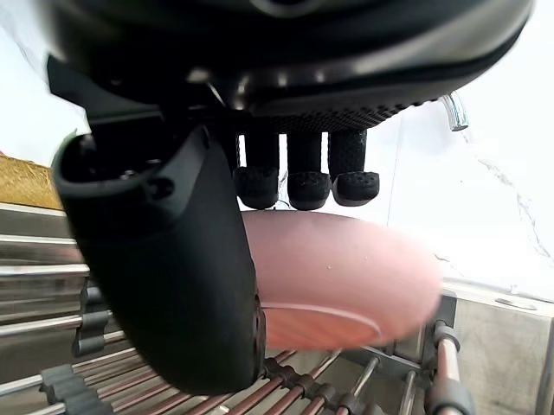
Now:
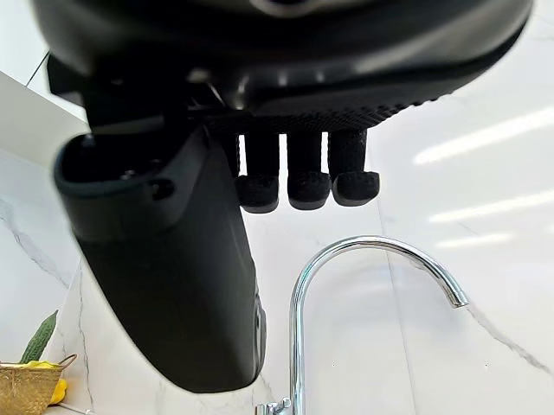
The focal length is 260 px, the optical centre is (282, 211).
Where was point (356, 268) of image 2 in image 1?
hidden
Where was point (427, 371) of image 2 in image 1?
[409, 181]
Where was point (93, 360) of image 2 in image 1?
hidden
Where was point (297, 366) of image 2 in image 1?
hidden
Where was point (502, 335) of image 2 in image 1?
[485, 156]
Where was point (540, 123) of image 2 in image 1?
out of view
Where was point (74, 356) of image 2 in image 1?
hidden
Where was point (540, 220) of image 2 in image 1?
out of view
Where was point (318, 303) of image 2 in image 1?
hidden
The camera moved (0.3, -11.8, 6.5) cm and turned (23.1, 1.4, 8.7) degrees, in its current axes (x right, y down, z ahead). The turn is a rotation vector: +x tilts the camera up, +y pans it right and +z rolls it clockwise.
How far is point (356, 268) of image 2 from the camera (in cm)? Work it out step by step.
Match in image 1: hidden, so can't triangulate
Estimated depth ≈ 43.7 cm
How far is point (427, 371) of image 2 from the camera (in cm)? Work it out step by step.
Match in image 1: (409, 181)
Lens distortion: small
With the camera's turn undone = (409, 181) rotated by (-23.1, -1.4, -8.7) degrees = (406, 268)
Parallax in y = 268 - 371 = -103 px
Pixels from centre = 268 - 211 = 57 px
Depth = (focal length × move down - pixels from centre × move ahead) / parallax = (260 × (-11.8) - 57 × 6.5) / (-103) = (-3068 - 370.5) / (-103) = -3438.5 / (-103) = 33.4 cm
